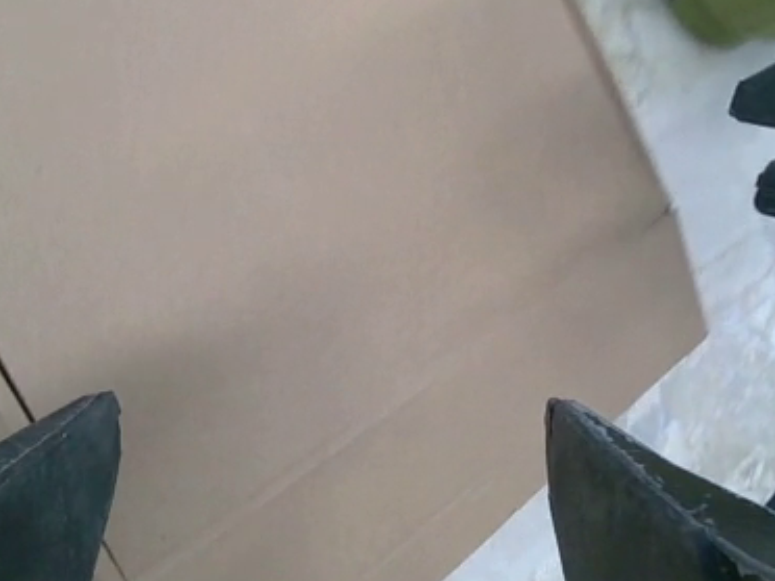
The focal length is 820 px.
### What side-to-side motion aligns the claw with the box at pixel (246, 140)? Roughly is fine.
3 centimeters to the left

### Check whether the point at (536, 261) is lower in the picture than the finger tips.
no

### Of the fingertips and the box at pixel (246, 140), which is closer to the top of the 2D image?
the box at pixel (246, 140)

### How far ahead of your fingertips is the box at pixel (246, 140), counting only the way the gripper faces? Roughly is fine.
11 centimeters

